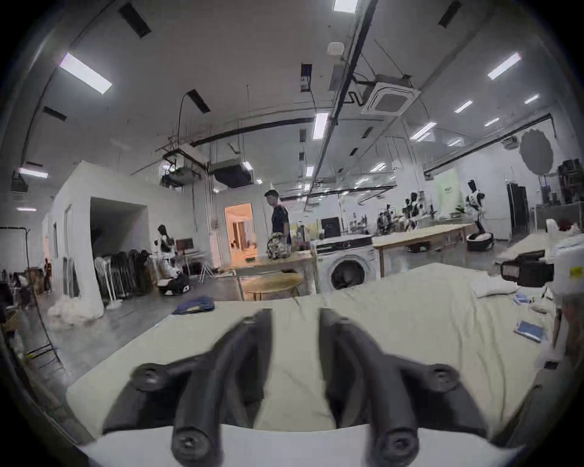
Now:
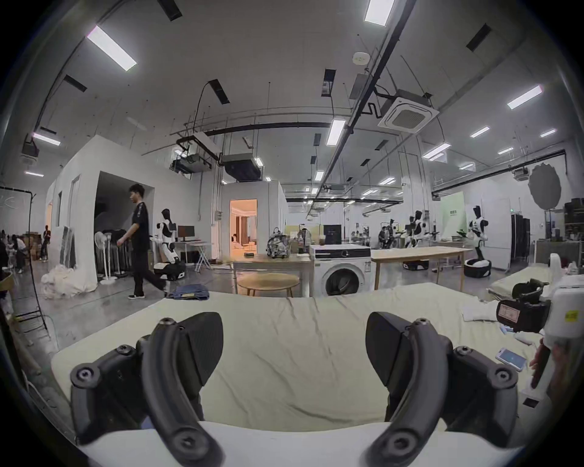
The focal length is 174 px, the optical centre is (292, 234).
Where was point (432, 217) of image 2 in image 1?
[427, 197]
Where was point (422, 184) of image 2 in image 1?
[413, 166]
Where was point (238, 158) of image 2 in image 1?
[227, 165]
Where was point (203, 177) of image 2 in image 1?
[194, 188]
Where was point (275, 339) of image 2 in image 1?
[287, 342]
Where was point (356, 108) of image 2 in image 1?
[338, 99]
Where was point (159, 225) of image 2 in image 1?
[157, 242]
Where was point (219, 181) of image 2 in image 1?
[211, 190]
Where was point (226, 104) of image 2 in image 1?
[207, 112]
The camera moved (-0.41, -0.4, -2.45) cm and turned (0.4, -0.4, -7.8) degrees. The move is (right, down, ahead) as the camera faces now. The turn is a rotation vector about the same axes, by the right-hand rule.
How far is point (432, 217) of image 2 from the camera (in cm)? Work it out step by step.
Match in image 1: (427, 197)
Lens distortion: too large to triangulate
Depth by eye ≈ 562.7 cm
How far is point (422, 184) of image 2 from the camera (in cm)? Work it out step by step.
Match in image 1: (413, 166)
Lens distortion: too large to triangulate
Depth by eye ≈ 569.0 cm
